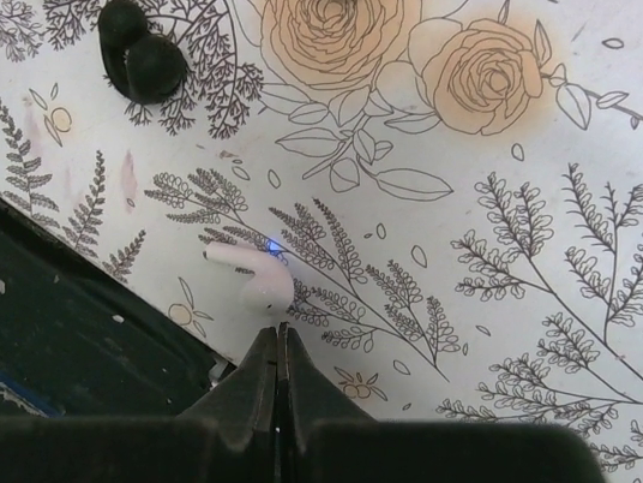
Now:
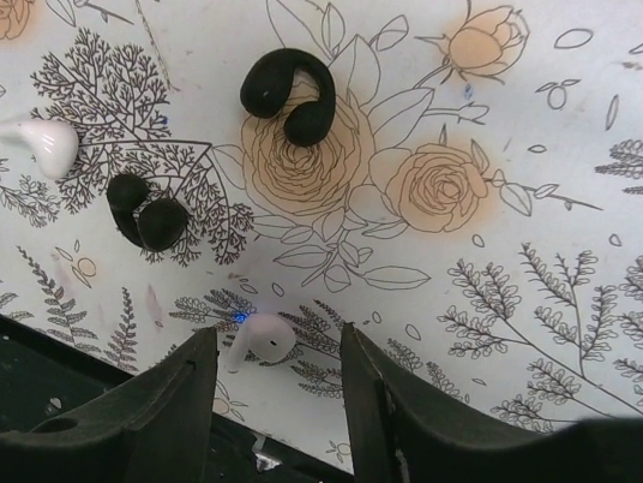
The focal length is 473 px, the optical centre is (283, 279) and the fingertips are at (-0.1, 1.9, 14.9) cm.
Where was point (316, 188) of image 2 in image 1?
[342, 56]
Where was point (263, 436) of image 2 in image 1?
[224, 361]
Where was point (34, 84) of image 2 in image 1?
out of view
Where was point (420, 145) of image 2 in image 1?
[474, 20]
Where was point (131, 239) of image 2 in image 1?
[117, 87]
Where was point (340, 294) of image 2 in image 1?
[344, 196]
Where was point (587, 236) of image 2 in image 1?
out of view
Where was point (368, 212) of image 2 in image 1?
[397, 96]
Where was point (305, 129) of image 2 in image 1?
out of view
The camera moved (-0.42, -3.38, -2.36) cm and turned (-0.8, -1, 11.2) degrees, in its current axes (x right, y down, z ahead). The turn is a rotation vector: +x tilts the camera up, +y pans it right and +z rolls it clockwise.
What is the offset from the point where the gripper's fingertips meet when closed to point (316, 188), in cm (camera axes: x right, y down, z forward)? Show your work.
In image 1: (342, 56)
Lens distortion: small
Corrected for the turn = (342, 56) rotated by (0.8, 1, -11.2) degrees = (305, 39)
Shift in y = 39 - 188 = -149 px
Pixels from centre = 39 - 279 = -240 px
Depth = (focal length · move down - pixels from centre · move ahead) / shift = (473 · (-3.38) - (-240) · (-2.36)) / (-149) = (-1598.74 - 566.4) / (-149) = -2165.14 / (-149) = 14.5 cm
Right of the camera = (x - centre x) · depth / focal length = (316 - 283) · 14.5 / 473 = 1.0 cm
Down from the camera = (y - centre y) · depth / focal length = (188 - 279) · 14.5 / 473 = -2.8 cm
Offset = (right, down, depth) - fingertips = (1.0, -2.8, 14.5) - (-0.1, 1.9, 14.9) = (1.1, -4.7, -0.4) cm
Between the fingers? no
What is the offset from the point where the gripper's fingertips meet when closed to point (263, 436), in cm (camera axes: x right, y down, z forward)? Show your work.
In image 1: (224, 361)
Lens distortion: small
Corrected for the turn = (224, 361) rotated by (0.8, 1, -11.2) degrees = (249, 363)
Shift in y = 363 - 436 = -73 px
Pixels from centre = 363 - 279 = 84 px
Depth = (focal length · move down - pixels from centre · move ahead) / shift = (473 · (-3.38) - 84 · (-2.36)) / (-73) = (-1598.74 - (-198.24)) / (-73) = -1400.5 / (-73) = 19.2 cm
Right of the camera = (x - centre x) · depth / focal length = (263 - 283) · 19.2 / 473 = -0.8 cm
Down from the camera = (y - centre y) · depth / focal length = (436 - 279) · 19.2 / 473 = 6.4 cm
Offset = (right, down, depth) - fingertips = (-0.8, 6.4, 19.2) - (-0.1, 1.9, 14.9) = (-0.7, 4.5, 4.3) cm
Between the fingers? no
